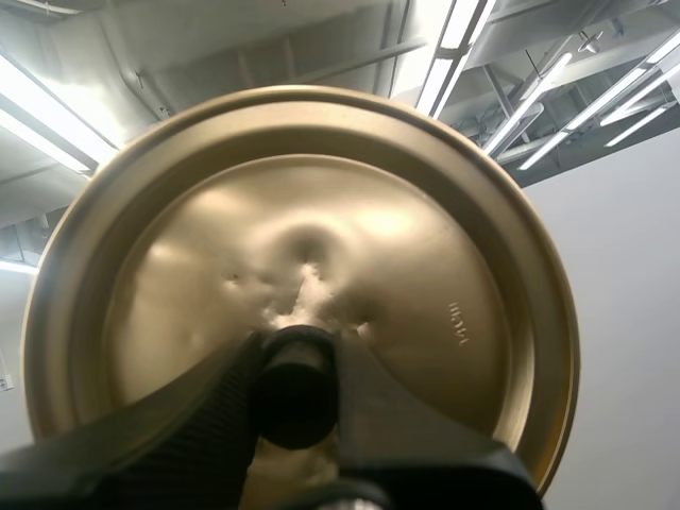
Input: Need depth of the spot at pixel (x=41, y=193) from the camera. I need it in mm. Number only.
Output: 2390
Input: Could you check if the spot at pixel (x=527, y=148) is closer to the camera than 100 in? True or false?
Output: false
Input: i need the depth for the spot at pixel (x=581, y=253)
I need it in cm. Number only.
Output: 56.9
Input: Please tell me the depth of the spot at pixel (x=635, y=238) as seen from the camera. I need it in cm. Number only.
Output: 57.5
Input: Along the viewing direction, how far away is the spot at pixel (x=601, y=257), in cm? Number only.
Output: 56.9
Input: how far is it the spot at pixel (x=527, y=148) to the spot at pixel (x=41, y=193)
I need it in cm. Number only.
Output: 477.0
